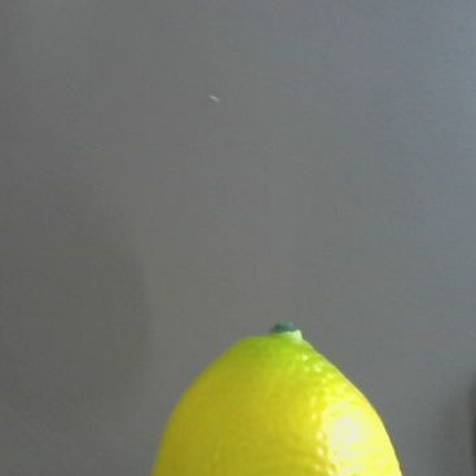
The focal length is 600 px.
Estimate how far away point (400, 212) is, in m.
0.279
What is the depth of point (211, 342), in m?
0.253
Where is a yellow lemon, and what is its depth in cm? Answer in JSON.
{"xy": [276, 455], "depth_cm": 12.0}
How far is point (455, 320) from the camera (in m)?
0.283
